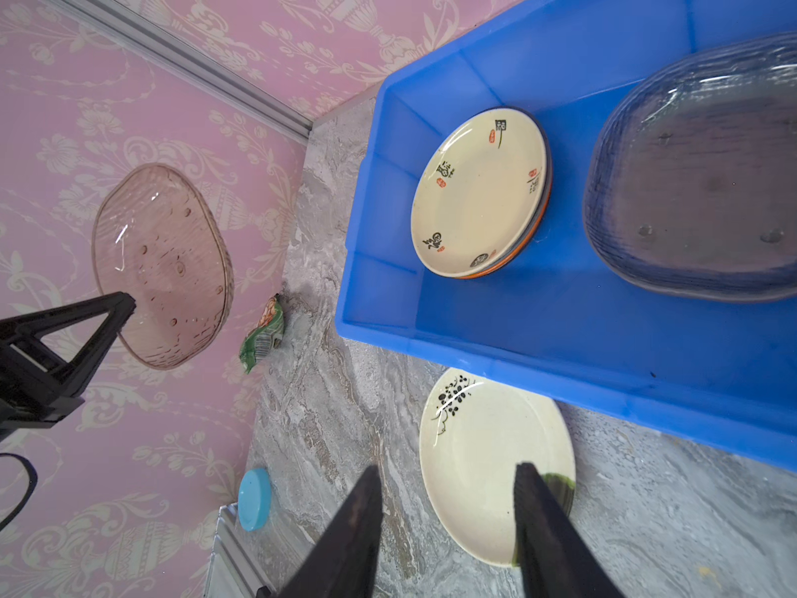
Does the cream plate at (478, 194) lie on the left-hand or right-hand side of the gripper?

Right, that's it.

How far above or below the gripper's pointing line does the cream plate at (478, 194) sit in the in-hand camera? [centimeters]

A correction of 2.0 centimeters up.

